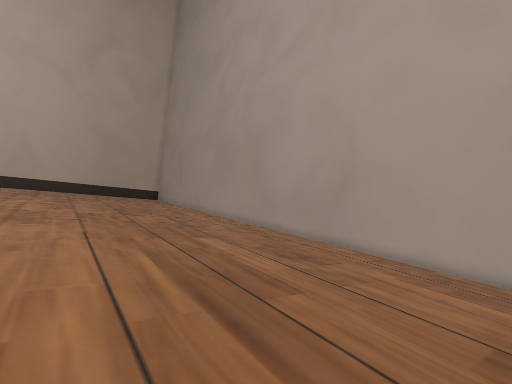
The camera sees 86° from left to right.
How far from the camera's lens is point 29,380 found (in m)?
0.19

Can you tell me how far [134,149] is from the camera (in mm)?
2638

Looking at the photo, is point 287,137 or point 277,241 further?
point 287,137

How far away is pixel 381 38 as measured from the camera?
3.035 ft

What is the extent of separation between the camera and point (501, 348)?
1.051 ft

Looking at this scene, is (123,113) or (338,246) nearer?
(338,246)

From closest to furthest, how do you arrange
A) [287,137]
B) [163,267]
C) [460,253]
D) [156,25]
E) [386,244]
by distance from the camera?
[163,267] < [460,253] < [386,244] < [287,137] < [156,25]

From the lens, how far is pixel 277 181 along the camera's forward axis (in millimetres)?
1290

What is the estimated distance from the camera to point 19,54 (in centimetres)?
212.5

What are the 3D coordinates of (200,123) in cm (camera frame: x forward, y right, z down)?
(209.5, -42.2, -52.1)

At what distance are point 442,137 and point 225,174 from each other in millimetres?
1181

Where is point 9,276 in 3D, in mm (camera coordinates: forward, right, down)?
(373, -334, 115)

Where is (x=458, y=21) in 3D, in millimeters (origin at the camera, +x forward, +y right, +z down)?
(743, 546, -460)

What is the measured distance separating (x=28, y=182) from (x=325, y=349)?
2693 mm

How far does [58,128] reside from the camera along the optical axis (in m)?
2.29

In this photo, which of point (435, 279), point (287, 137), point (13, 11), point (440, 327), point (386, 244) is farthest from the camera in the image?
point (13, 11)

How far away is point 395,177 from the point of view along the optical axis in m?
0.84

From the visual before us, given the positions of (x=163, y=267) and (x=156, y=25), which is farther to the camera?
(x=156, y=25)

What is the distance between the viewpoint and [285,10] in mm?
1372

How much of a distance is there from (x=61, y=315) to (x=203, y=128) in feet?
6.12

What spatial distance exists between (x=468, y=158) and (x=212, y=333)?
0.75m

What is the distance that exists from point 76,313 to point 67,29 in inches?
111.93

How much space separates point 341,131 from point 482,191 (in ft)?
1.57
